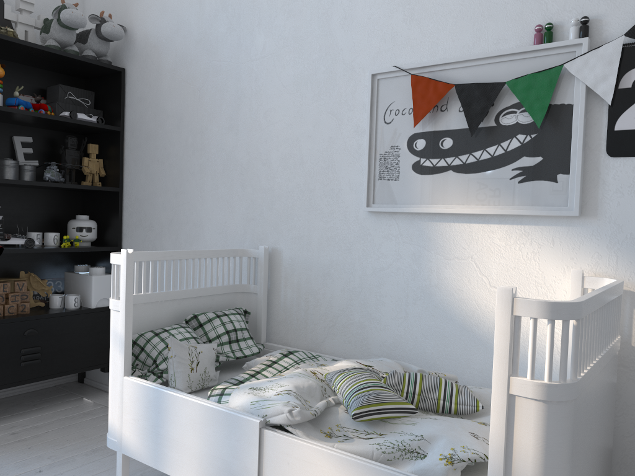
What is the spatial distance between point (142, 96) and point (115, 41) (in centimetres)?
39

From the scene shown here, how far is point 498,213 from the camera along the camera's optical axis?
166 cm

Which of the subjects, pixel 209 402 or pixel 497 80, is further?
pixel 497 80

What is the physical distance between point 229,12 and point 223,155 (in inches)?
24.1

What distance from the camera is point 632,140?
4.84ft

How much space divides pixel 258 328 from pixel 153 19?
160 cm

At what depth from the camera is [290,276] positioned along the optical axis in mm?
2181

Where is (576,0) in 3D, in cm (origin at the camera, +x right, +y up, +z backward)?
(73, 69, -156)

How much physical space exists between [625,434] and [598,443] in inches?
13.4

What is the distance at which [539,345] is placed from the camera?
1.62 meters

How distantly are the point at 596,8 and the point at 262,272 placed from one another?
1.43 metres

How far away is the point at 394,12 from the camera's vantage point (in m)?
1.90

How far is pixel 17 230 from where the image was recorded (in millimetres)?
2727

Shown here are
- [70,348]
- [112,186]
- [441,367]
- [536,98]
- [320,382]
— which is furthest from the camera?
[112,186]

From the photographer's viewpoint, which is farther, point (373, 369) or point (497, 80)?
point (497, 80)

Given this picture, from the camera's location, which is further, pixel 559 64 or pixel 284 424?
pixel 559 64

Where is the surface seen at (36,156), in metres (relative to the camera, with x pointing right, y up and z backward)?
(-1.42, 0.44, -2.78)

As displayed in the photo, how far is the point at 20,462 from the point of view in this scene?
2049 mm

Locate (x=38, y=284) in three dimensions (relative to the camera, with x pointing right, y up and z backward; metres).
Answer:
(-1.36, -0.20, -2.68)

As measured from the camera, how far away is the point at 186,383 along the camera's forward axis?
168cm

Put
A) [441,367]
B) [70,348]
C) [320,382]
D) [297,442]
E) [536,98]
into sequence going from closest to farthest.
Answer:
1. [297,442]
2. [320,382]
3. [536,98]
4. [441,367]
5. [70,348]

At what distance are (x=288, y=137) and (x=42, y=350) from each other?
150 centimetres

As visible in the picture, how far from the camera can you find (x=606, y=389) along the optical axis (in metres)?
1.29
